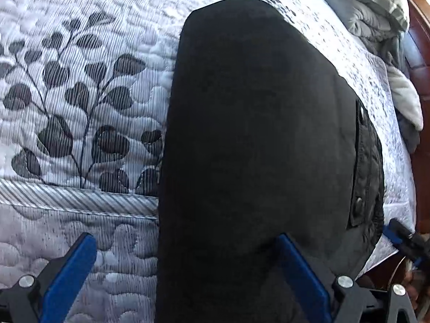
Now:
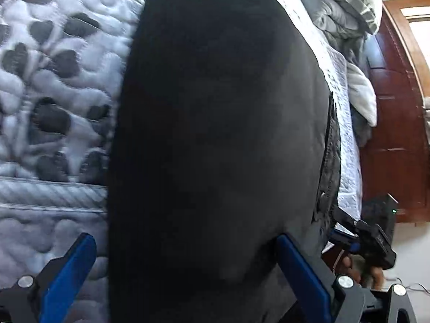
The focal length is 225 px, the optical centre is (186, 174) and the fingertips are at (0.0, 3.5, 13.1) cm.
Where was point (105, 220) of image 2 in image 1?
[157, 226]
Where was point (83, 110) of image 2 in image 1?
[138, 134]
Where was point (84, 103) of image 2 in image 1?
[138, 129]
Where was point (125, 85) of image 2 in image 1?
[170, 113]
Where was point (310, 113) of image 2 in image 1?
[333, 120]
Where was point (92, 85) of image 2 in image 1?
[144, 114]
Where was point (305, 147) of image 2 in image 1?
[328, 153]
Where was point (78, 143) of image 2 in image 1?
[136, 162]
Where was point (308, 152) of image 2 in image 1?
[334, 158]
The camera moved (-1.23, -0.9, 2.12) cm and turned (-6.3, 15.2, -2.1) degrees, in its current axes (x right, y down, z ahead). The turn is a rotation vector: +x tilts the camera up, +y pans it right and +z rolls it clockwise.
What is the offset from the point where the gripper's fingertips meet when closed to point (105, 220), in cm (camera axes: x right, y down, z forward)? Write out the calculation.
Same point in image 1: (157, 226)
Lens distortion: too large to triangulate
Depth by eye: about 12.4 cm
Right of the camera: about -4.7 cm
Down from the camera: about 2.7 cm
Offset = (right, down, depth) - fingertips = (-4.7, 2.7, 12.4) - (0.0, 3.5, 13.1) = (-4.7, -0.8, -0.7) cm
Between the fingers? maybe
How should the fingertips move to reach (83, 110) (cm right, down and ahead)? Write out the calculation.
Same point in image 1: (138, 134)
Lens distortion: too large to triangulate
Depth by eye: about 11.4 cm
Right of the camera: about -5.8 cm
Down from the camera: about -3.7 cm
Offset = (right, down, depth) - fingertips = (-5.8, -3.7, 11.4) - (0.0, 3.5, 13.1) = (-5.8, -7.2, -1.7) cm
Between the fingers? no
